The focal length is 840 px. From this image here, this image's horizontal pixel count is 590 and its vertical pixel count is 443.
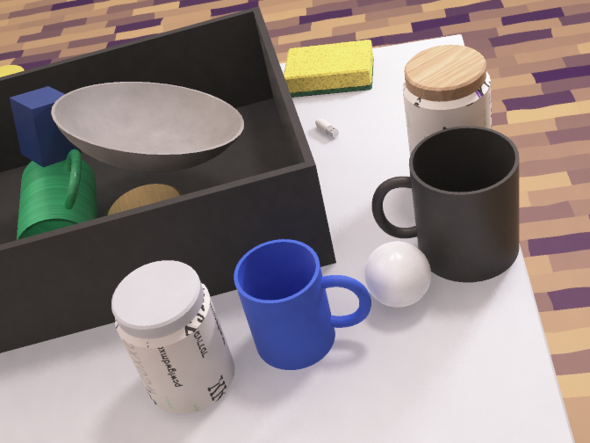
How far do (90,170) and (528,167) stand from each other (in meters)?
1.19

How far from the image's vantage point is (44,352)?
30.59 inches

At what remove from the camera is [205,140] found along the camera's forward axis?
2.776ft

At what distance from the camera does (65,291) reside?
75.1cm

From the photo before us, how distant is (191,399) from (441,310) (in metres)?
0.23

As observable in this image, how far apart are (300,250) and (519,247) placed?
8.16 inches

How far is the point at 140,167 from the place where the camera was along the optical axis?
0.75 m

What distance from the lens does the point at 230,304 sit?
0.78 metres

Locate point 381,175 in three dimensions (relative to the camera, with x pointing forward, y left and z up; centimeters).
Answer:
(87.5, -8.9, 4.8)

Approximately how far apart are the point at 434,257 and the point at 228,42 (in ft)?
1.21

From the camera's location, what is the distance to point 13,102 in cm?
83.4

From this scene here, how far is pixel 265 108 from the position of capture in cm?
99.6

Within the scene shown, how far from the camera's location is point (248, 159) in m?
0.93

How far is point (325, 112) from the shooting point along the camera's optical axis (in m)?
0.97

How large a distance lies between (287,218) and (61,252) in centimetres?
20.0

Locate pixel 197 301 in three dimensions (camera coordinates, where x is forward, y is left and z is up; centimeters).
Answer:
(63.9, 7.4, -6.1)

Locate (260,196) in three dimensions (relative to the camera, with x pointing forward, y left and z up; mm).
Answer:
(724, 30, 22)
